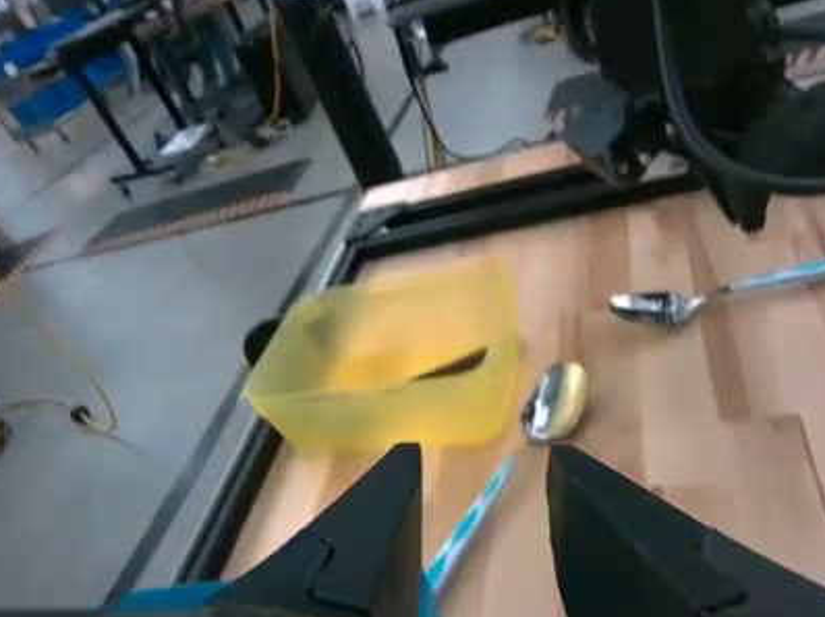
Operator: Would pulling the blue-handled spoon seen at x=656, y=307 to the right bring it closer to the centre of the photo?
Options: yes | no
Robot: no
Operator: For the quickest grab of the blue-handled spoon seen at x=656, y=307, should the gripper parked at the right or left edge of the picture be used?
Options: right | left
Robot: right
